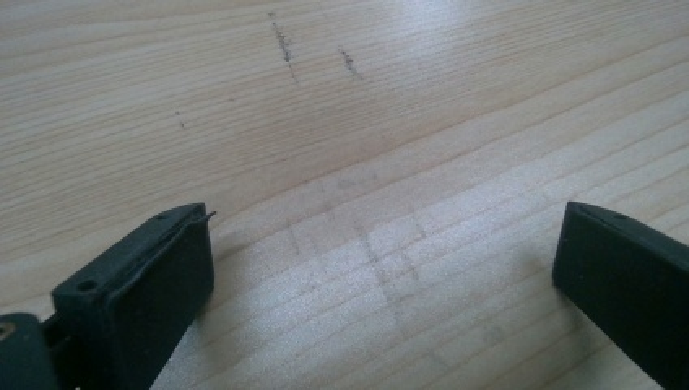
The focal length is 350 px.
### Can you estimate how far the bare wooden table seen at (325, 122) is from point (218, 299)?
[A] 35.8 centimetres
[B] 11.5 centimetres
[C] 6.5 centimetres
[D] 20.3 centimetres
[C]

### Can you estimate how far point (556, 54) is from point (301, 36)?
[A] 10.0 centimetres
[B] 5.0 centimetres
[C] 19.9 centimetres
[A]

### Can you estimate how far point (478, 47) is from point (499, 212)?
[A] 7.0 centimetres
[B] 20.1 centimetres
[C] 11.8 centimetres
[A]

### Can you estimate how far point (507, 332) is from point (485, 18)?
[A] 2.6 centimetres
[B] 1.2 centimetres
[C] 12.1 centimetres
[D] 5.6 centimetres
[C]

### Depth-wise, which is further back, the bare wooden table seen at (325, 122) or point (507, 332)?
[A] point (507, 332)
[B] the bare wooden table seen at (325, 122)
[B]

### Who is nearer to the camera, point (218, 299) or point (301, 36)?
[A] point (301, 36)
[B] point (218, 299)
[B]

